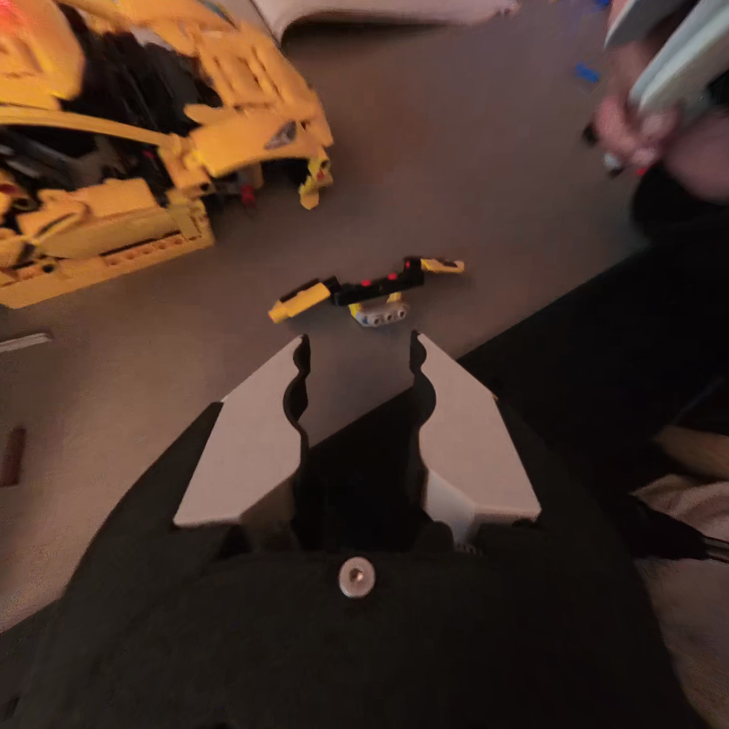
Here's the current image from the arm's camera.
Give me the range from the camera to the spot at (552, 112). Somewhere near 27.2 centimeters.
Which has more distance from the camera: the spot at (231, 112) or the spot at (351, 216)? That's the spot at (351, 216).
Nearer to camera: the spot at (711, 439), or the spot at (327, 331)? the spot at (327, 331)
